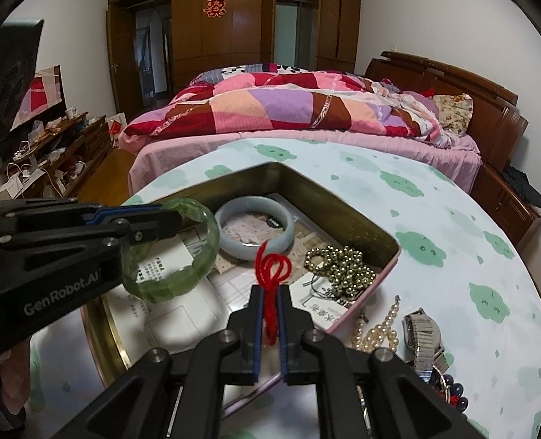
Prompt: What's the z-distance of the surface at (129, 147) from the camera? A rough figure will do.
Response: 74 centimetres.

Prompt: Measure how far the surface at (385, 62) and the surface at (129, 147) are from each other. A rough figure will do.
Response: 265 centimetres.

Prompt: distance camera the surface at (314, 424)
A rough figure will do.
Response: 9 centimetres.

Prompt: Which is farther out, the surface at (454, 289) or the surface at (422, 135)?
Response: The surface at (422, 135).

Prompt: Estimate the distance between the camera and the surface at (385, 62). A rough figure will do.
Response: 187 centimetres.

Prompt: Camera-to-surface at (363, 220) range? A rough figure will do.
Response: 16 centimetres.

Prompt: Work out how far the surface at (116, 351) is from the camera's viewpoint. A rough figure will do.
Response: 10 centimetres.

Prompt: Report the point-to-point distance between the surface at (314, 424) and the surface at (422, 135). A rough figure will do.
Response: 129 centimetres.

